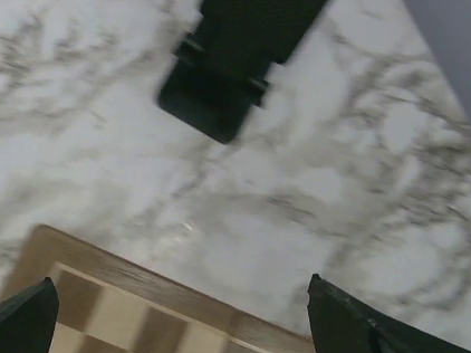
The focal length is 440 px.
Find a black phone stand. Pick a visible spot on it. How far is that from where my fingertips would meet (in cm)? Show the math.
Where the fingertips would meet: at (181, 293), depth ≈ 14.9 cm
Black phone stand: at (250, 31), depth ≈ 27.1 cm
Forward = object depth - fingertip depth = 27.1 - 14.9 = 12.2 cm
Right of the fingertips ≈ 3.8 cm
Down from the fingertips ≈ -14.6 cm
Distance = sqrt(forward^2 + right^2 + down^2) = sqrt(12.2^2 + 3.8^2 + (-14.6)^2) = 19.4 cm
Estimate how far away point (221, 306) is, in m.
0.294
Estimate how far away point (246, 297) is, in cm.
32.6
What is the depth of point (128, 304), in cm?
27.9
